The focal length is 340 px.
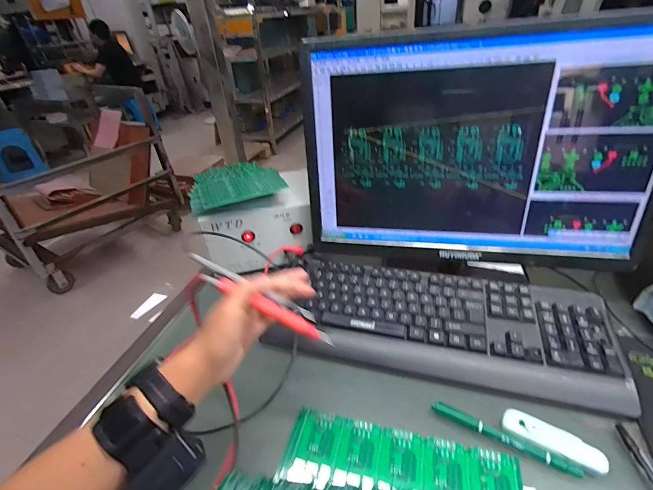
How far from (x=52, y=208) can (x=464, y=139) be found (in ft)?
7.997

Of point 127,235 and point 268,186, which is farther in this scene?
point 127,235

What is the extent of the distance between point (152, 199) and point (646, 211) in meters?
2.428

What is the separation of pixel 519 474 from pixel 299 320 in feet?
0.822

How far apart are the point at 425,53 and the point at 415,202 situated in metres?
0.465

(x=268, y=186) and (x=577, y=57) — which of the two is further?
(x=268, y=186)

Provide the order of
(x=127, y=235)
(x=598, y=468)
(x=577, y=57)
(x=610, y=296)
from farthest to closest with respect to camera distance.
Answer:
(x=127, y=235), (x=610, y=296), (x=577, y=57), (x=598, y=468)

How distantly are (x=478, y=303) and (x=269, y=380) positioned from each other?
0.290 meters

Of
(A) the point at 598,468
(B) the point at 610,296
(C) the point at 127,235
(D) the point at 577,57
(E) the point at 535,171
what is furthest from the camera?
(C) the point at 127,235

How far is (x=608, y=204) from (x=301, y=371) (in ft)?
1.435

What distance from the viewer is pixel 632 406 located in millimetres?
360

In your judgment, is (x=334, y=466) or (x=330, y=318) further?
(x=330, y=318)

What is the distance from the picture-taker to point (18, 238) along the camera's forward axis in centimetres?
166.7

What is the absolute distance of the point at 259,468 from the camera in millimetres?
333

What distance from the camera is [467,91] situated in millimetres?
957

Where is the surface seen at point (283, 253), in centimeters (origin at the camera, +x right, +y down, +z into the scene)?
(-7.3, 1.4, 59.2)

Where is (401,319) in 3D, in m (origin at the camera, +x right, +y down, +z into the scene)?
(0.099, 0.098, 0.457)

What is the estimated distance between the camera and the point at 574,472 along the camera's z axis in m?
0.320

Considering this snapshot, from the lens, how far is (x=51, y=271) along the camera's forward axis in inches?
72.49

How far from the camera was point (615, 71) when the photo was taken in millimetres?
371

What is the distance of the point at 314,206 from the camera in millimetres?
525

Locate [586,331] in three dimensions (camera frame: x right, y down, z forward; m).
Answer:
(0.315, 0.105, 0.418)

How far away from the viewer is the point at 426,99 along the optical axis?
0.984m
